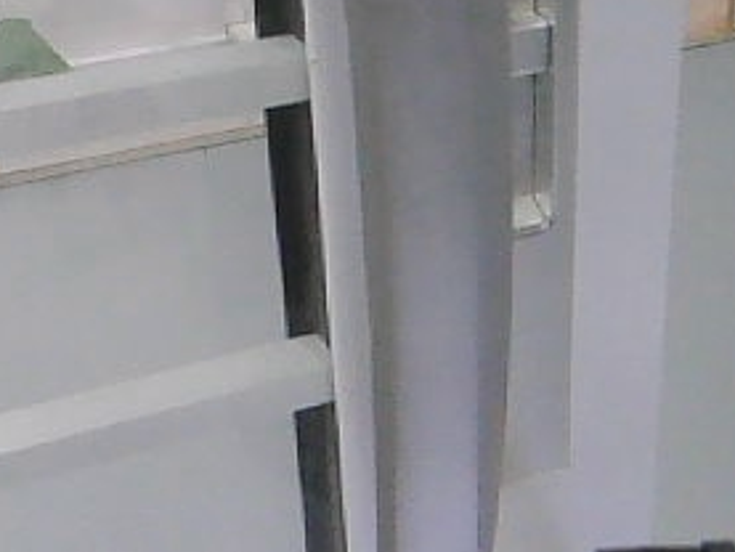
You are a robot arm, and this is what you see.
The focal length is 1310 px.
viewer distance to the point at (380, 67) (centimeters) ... 19.6
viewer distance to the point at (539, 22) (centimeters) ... 27.0
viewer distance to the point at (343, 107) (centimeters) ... 26.5
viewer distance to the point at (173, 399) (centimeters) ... 28.6
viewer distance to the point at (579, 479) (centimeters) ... 32.7
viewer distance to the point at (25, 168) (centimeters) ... 25.5
